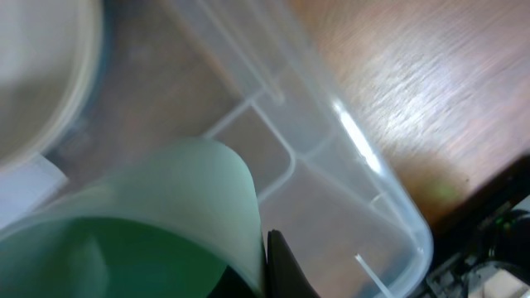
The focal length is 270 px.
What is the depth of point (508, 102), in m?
0.275
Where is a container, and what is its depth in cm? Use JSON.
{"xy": [218, 77], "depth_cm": 21.0}
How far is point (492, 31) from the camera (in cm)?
24.8
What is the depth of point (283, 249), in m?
0.077
